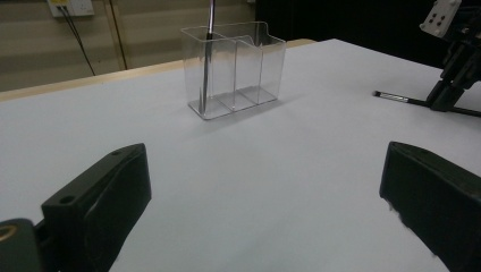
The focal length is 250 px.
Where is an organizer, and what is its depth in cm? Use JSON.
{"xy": [234, 60], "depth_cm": 29.0}
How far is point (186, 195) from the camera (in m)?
0.218
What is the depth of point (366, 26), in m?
1.108
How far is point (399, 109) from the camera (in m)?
0.368
